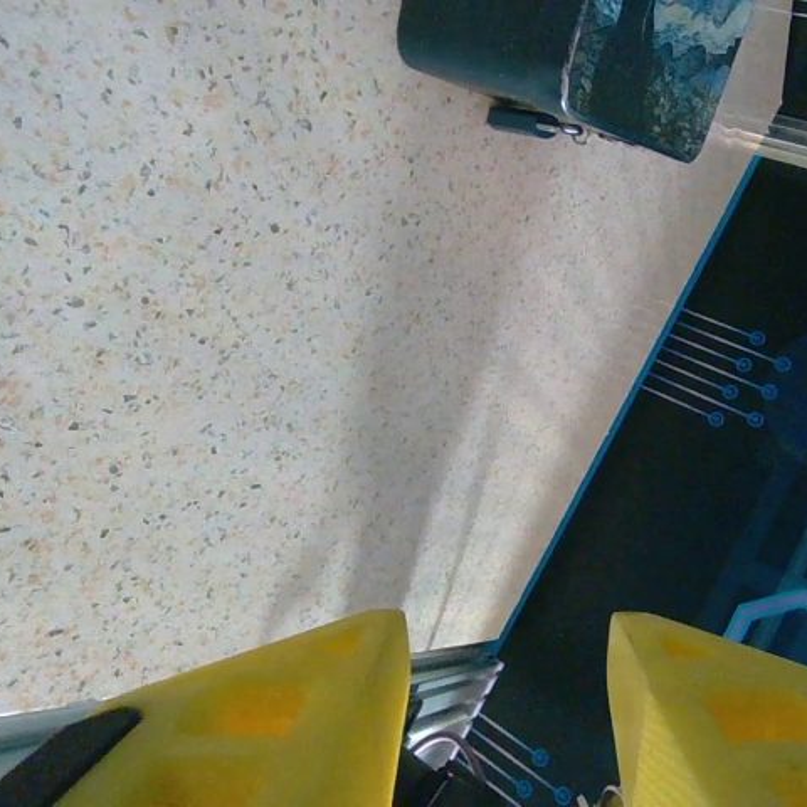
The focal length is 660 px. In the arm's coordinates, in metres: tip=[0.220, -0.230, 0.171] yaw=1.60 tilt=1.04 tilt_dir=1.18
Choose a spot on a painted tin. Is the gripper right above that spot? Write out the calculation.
Painted tin: pixel (634, 51)
Spot straight below the gripper: left of the picture
Offset right in the picture ≈ 0.209 m
Offset up in the picture ≈ 0.002 m
Picture right, in the arm's axes = (cos(yaw), sin(yaw)) = (cos(1.60), sin(1.60)) = (-0.029, 1.000)
Picture up, in the arm's axes = (-sin(yaw), cos(yaw)) = (-1.000, -0.029)
Move = offset right × picture right + offset up × picture up = 0.209 × (-0.029, 1.000) + 0.002 × (-1.000, -0.029) = (-0.008, 0.209) m
New position = tip + move = (0.220, -0.230) + (-0.008, 0.209) = (0.212, -0.021) m
Length of the move = √((-0.008)² + 0.209²) = 0.209 m
Lined up (within 0.02 m)? 0.209 ≥ 0.02, so no
